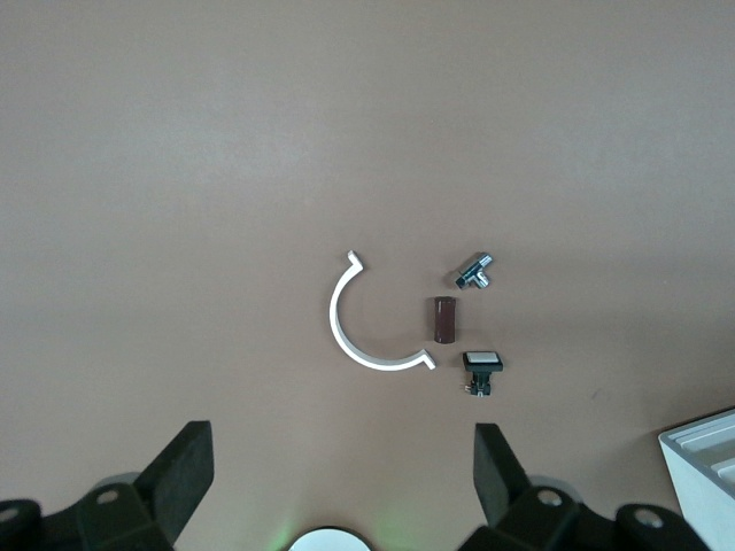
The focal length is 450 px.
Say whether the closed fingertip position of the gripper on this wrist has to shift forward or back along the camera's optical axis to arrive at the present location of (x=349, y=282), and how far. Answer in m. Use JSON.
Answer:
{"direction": "forward", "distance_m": 0.462}

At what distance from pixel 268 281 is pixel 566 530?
57.0 cm

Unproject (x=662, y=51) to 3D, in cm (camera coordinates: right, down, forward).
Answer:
(36.6, -28.9, 55.5)

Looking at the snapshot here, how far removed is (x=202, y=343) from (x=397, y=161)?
383mm

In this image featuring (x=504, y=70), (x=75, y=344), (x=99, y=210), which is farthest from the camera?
(x=75, y=344)

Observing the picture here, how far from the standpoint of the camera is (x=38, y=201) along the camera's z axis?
24.35 inches

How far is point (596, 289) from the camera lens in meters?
0.618

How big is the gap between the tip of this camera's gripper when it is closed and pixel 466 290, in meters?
0.483

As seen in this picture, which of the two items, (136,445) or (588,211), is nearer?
(588,211)

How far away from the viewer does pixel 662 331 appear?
62.6 cm

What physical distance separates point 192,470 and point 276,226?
1.651ft

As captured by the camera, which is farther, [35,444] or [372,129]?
[35,444]

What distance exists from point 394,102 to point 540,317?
0.356m

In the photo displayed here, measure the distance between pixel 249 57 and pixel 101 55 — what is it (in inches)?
7.73

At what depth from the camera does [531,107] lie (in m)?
0.573

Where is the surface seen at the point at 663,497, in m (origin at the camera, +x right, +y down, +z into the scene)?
(0.448, 0.333, 0.676)

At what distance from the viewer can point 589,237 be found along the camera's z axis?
60.3cm

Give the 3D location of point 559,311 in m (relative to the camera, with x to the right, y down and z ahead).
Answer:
(0.266, 0.044, 0.625)

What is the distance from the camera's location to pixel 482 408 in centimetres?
65.7

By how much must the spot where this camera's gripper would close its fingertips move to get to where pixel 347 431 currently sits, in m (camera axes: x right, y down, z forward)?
(-0.025, 0.165, 0.507)

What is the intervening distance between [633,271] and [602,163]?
0.510ft

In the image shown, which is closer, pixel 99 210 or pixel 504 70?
pixel 504 70

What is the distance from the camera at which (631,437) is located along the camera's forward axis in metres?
0.659

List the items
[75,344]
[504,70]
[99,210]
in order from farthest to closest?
1. [75,344]
2. [99,210]
3. [504,70]

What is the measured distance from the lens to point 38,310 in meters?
0.650

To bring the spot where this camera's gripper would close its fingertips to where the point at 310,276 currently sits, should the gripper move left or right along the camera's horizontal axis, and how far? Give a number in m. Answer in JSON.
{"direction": "left", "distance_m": 0.075}

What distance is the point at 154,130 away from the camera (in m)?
0.595
